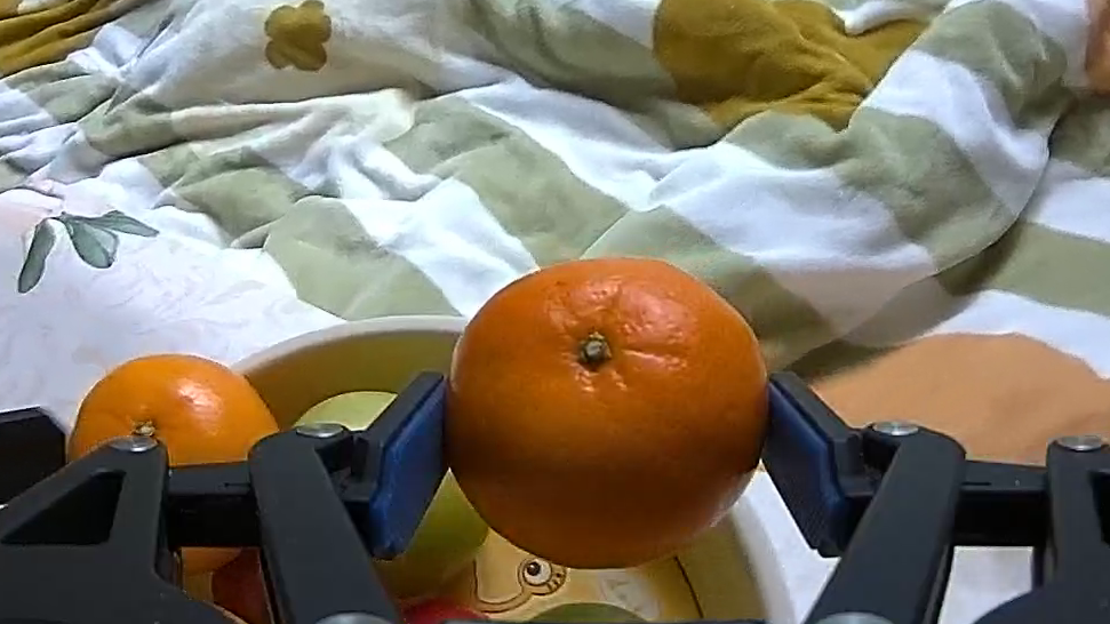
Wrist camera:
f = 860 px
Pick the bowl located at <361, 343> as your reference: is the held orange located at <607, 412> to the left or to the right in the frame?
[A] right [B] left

[A] right

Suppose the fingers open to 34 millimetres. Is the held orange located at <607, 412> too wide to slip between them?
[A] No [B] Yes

[B] Yes

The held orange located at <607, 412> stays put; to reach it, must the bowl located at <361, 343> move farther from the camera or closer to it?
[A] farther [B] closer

[B] closer

